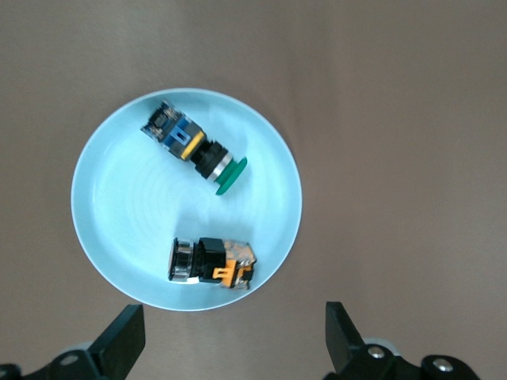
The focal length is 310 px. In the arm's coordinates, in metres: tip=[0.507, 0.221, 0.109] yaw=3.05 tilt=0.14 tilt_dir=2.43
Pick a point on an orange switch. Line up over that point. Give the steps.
Orange switch: at (212, 264)
Going straight down, the gripper lands at: (231, 252)
Gap right in the image ~ -0.015 m
Gap up in the image ~ -0.005 m
Image right, in the arm's axes = (cos(yaw), sin(yaw)) = (cos(3.05), sin(3.05)) = (-0.996, 0.091)
Image up, in the arm's axes = (-sin(yaw), cos(yaw)) = (-0.091, -0.996)
Move = gap right * image right + gap up * image up = -0.015 * (-0.996, 0.091) + (-0.005) * (-0.091, -0.996) = (0.015, 0.004) m
Goal = tip + move = (0.507, 0.221) + (0.015, 0.004) = (0.522, 0.225) m
Distance to move = sqrt(0.015**2 + 0.004**2) = 0.016 m
Lined up before the move (within 0.02 m)? 0.016 < 0.02, so yes
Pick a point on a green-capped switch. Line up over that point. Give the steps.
Green-capped switch: at (194, 149)
Going straight down, the gripper lands at: (231, 252)
Gap right in the image ~ -0.025 m
Gap up in the image ~ 0.083 m
Image right, in the arm's axes = (cos(yaw), sin(yaw)) = (cos(3.05), sin(3.05)) = (-0.996, 0.091)
Image up, in the arm's axes = (-sin(yaw), cos(yaw)) = (-0.091, -0.996)
Move = gap right * image right + gap up * image up = -0.025 * (-0.996, 0.091) + 0.083 * (-0.091, -0.996) = (0.017, -0.085) m
Goal = tip + move = (0.507, 0.221) + (0.017, -0.085) = (0.524, 0.136) m
Distance to move = sqrt(0.017**2 + (-0.085)**2) = 0.087 m
Lined up before the move (within 0.02 m)? 0.087 >= 0.02, so no
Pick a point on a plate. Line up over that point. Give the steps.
Plate: at (119, 198)
Going straight down, the gripper lands at: (231, 252)
Gap right in the image ~ -0.092 m
Gap up in the image ~ 0.044 m
Image right, in the arm's axes = (cos(yaw), sin(yaw)) = (cos(3.05), sin(3.05)) = (-0.996, 0.091)
Image up, in the arm's axes = (-sin(yaw), cos(yaw)) = (-0.091, -0.996)
Move = gap right * image right + gap up * image up = -0.092 * (-0.996, 0.091) + 0.044 * (-0.091, -0.996) = (0.088, -0.052) m
Goal = tip + move = (0.507, 0.221) + (0.088, -0.052) = (0.595, 0.169) m
Distance to move = sqrt(0.088**2 + (-0.052)**2) = 0.102 m
Lined up before the move (within 0.02 m)? 0.102 >= 0.02, so no
